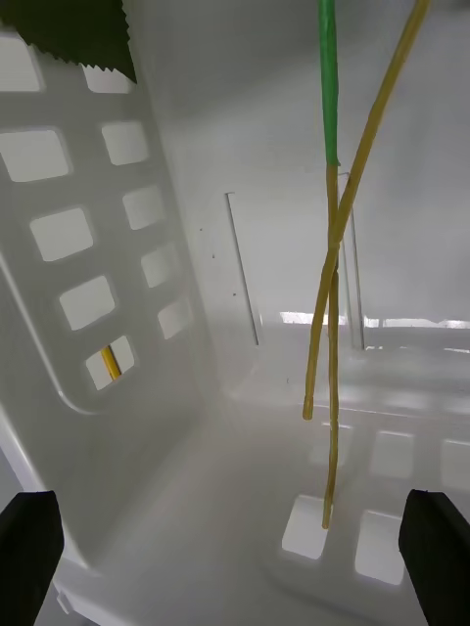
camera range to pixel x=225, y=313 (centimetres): 19.2
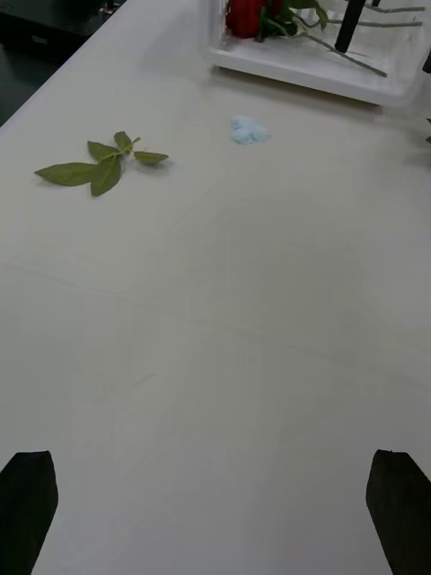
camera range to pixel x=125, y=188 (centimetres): 44.4
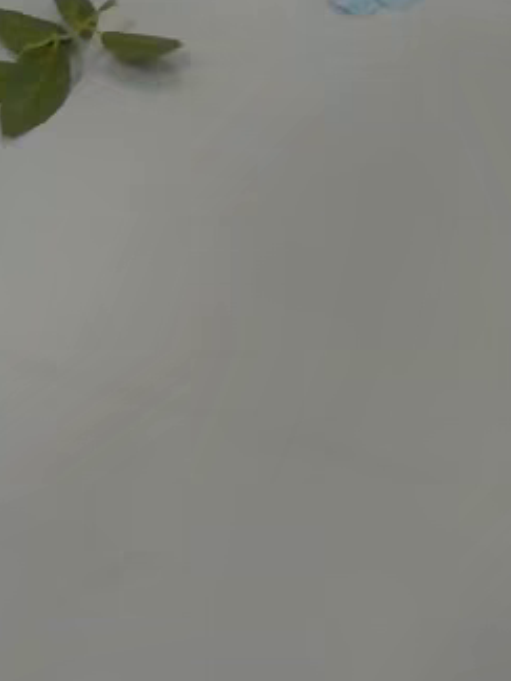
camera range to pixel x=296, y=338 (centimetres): 38.4
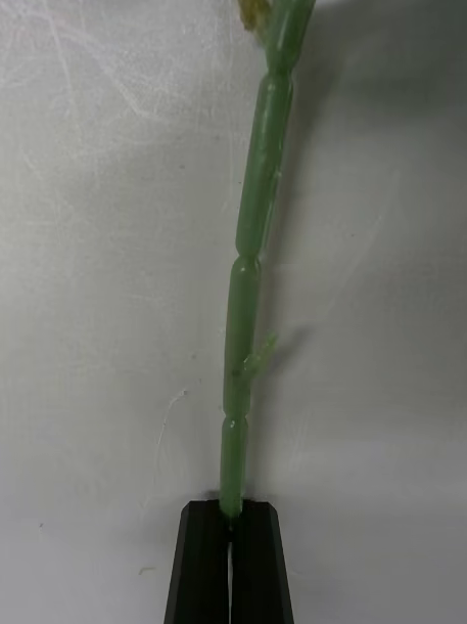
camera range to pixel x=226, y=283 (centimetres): 8.5
